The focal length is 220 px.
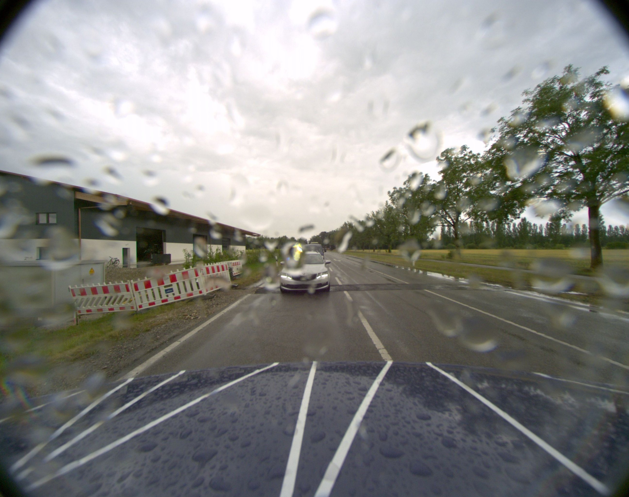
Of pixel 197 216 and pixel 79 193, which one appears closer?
pixel 79 193

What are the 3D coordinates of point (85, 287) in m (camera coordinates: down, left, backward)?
(1.43, 9.08, -8.72)

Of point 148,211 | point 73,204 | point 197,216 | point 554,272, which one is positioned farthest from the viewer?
point 197,216

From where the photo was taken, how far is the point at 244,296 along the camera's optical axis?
7907 millimetres

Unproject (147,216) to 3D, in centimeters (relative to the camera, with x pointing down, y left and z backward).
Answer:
(-492, 2385, -3127)

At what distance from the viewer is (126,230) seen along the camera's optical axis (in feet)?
91.3

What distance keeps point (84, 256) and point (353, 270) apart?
27.4 m

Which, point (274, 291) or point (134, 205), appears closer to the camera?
point (274, 291)

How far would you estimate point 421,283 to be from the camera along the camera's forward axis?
10.00m

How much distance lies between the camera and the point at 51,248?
22.2 m

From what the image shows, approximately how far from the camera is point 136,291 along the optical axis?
685cm

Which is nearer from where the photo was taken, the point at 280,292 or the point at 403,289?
the point at 280,292

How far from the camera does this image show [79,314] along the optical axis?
27.8 ft

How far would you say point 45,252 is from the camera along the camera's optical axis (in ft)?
73.6

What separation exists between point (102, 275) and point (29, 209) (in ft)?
77.0

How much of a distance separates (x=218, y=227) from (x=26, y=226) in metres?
33.5

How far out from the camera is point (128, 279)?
13654 mm

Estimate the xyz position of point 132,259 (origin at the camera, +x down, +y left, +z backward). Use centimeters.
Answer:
(111, 2380, -2869)

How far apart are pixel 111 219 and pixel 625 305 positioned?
1521 inches

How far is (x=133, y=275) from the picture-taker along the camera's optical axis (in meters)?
14.0

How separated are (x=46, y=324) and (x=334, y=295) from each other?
9.93 metres

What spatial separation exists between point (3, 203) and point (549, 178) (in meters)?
48.0

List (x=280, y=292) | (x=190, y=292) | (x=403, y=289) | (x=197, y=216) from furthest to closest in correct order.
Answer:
(x=197, y=216), (x=190, y=292), (x=403, y=289), (x=280, y=292)
